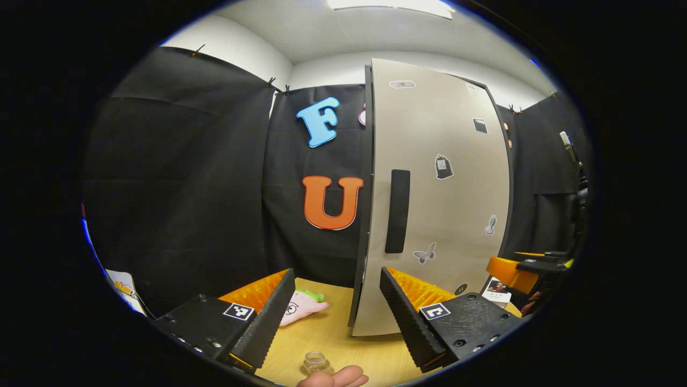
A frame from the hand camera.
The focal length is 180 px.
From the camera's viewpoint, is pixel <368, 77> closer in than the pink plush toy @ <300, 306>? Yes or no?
yes
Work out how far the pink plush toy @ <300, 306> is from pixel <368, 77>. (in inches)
roughly 32.1 inches
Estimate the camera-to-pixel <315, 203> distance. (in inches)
roughly 32.5 inches
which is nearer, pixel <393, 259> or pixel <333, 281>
pixel <393, 259>
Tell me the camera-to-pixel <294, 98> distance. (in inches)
roughly 35.8 inches
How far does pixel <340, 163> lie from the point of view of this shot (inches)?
roughly 32.7 inches
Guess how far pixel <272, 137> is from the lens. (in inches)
roughly 34.8 inches
